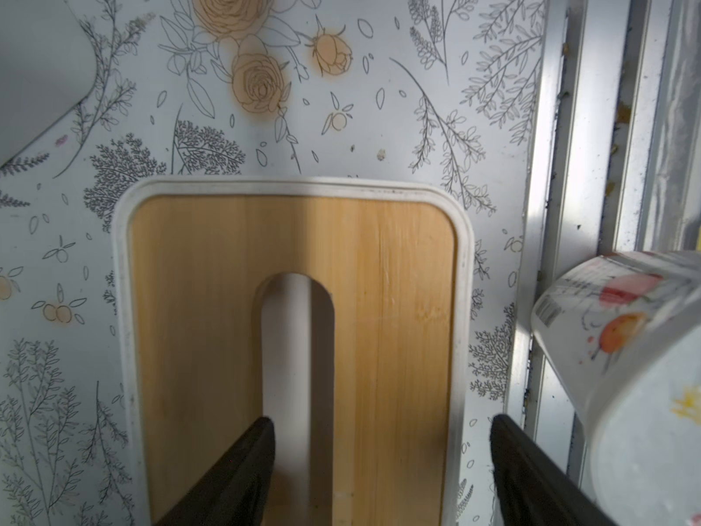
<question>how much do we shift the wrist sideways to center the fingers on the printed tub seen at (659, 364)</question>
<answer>2.5 in to the right.</answer>
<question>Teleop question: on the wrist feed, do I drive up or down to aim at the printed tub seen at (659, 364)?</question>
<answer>Up.</answer>
